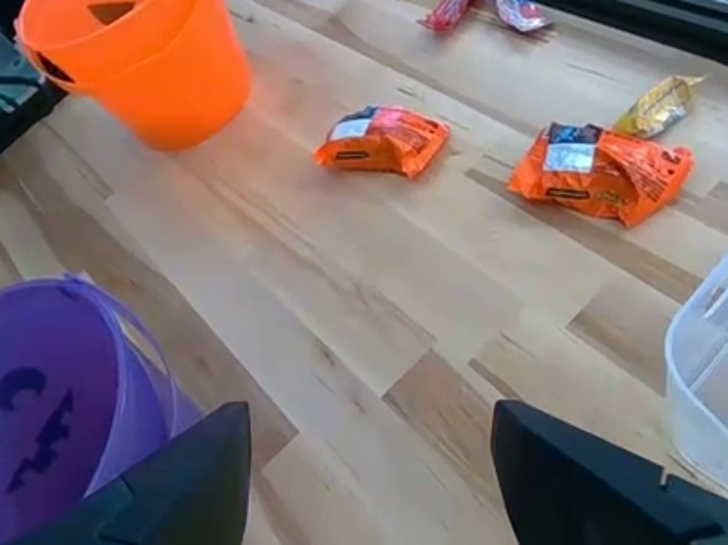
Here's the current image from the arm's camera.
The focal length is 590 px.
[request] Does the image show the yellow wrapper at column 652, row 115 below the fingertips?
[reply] no
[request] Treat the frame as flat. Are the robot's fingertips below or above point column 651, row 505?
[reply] above
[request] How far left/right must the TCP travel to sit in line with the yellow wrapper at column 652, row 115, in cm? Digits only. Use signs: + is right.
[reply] 16.6
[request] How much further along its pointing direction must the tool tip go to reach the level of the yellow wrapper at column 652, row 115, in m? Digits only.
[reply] 0.247
